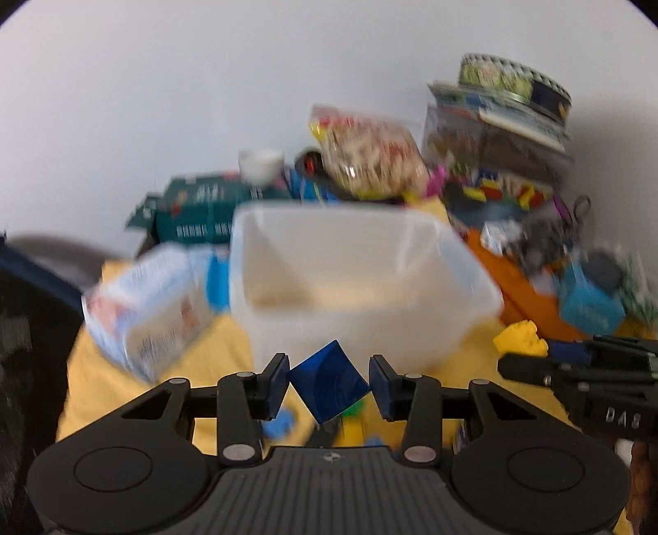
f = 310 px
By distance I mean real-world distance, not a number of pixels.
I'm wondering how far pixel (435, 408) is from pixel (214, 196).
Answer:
53.0 cm.
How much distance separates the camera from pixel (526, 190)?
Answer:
54.4 cm.
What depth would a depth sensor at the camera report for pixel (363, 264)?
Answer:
41.4 cm.
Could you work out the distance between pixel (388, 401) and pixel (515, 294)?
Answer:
43.7 cm.
